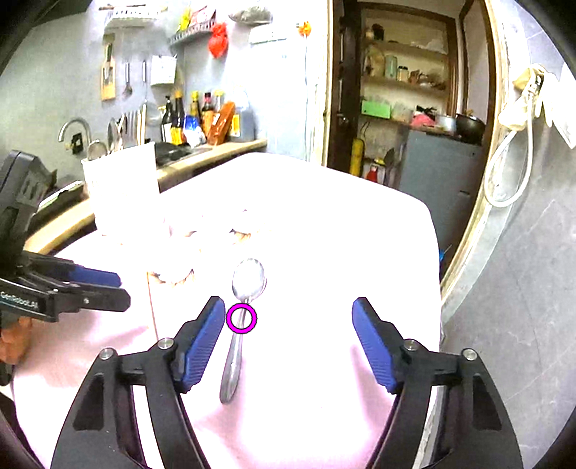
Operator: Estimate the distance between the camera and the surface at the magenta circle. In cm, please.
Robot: 17.5 cm from the camera.
